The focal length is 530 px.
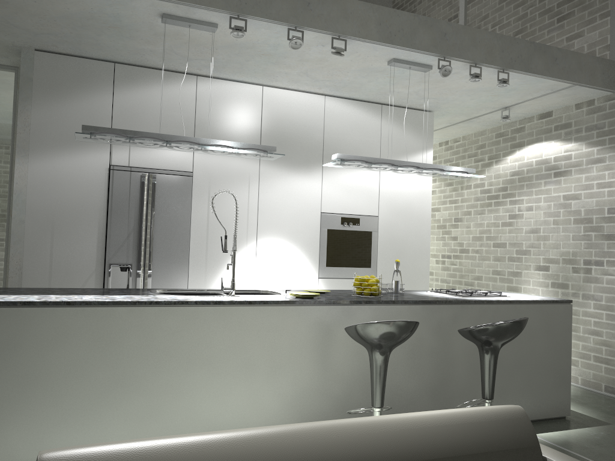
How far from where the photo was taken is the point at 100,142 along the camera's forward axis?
3.85 meters

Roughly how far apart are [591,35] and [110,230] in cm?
524

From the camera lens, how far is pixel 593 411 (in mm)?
4648

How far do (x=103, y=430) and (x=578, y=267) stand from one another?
4817 millimetres

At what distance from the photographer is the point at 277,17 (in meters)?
3.95

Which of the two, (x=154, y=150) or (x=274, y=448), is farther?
(x=154, y=150)

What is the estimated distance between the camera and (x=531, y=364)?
14.0 ft

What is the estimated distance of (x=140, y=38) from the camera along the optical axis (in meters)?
4.36

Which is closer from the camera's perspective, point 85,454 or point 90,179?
point 85,454

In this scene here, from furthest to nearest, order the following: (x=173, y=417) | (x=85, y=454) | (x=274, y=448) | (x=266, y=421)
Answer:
1. (x=266, y=421)
2. (x=173, y=417)
3. (x=274, y=448)
4. (x=85, y=454)

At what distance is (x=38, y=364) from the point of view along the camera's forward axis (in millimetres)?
2949

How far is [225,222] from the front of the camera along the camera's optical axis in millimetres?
5292

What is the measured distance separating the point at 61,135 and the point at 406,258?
3.76 m

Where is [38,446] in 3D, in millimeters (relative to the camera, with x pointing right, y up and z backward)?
(-1485, -1193, -2943)

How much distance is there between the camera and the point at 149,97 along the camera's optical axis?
504 cm

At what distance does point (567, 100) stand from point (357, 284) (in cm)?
337

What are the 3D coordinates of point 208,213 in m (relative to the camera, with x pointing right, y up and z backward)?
(-0.98, 0.16, -5.23)

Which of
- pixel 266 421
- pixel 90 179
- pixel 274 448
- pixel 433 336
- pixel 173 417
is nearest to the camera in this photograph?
pixel 274 448

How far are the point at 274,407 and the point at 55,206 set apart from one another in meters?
2.74

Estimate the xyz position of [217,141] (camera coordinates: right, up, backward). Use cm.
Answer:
(-68, 67, -401)

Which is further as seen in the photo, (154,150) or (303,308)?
(154,150)

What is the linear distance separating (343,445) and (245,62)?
3.84 meters

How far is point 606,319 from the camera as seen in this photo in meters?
5.27
